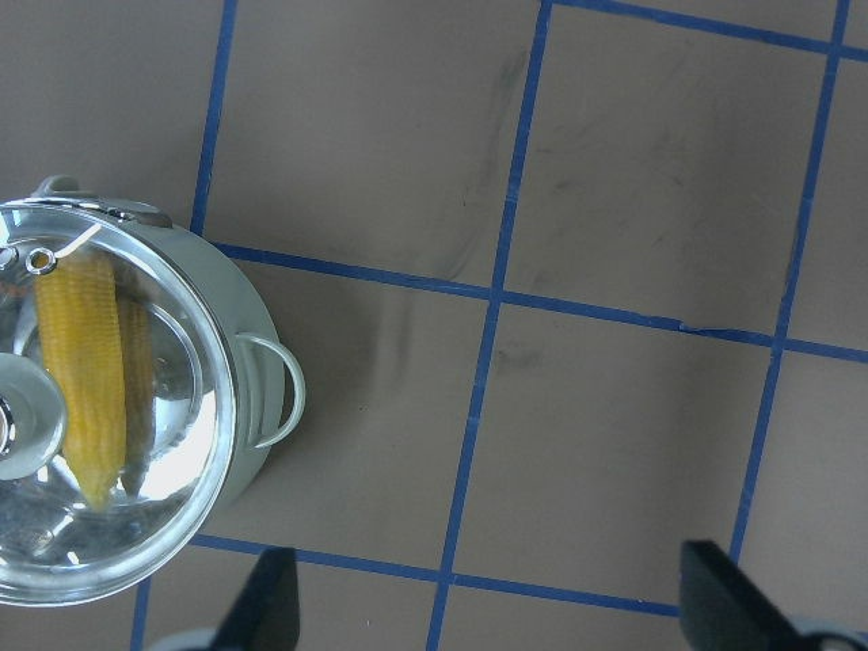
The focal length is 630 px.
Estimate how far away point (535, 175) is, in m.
0.501
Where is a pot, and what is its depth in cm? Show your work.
Location: (143, 358)
Endpoints: (152, 206), (152, 571)
Span in the image = 571 - 206 = 365 px
Physical span ≈ 23.4 cm
Depth = focal length * physical span / span in the image = 630 * 23.4 / 365 = 40.4 cm
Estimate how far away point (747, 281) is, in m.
0.512
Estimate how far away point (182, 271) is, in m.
0.384
